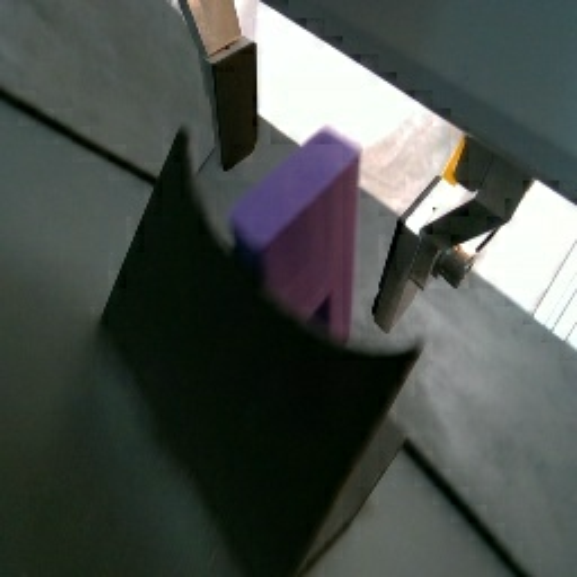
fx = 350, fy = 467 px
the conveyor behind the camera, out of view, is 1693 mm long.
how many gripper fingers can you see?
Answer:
two
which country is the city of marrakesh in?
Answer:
marrakesh is in morocco.
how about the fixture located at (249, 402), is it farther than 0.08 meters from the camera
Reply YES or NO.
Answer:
YES.
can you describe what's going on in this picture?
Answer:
a gripper with two fingers is reaching toward a purple piece that's partly hidden by a dark block with a curved, scooped-out top edge. they're over a grey surface with dark seams running across it, and there's a bright area in the background.
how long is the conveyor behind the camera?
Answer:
the conveyor is 1693 mm long.
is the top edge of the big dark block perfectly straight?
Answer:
no, it's curved inward
